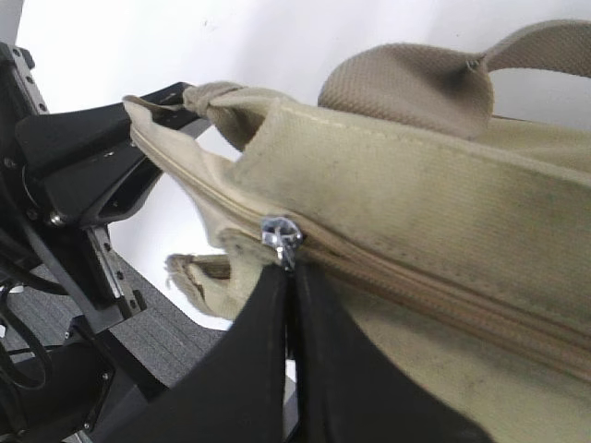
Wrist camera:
Straight-line distance, the point at (343, 329) to the point at (453, 17)? In meters, please.
0.286
I want to know how far the point at (12, 66) is from the camera. In meters, please.
0.220
Distance from camera: which is greater, the point at (85, 369) or the point at (343, 329)?
point at (85, 369)
How long would a straight line from the point at (287, 61) to the point at (6, 170) be? In meters, please.
0.237
What distance separates the point at (287, 61) from the camera? In meters, please.
0.376
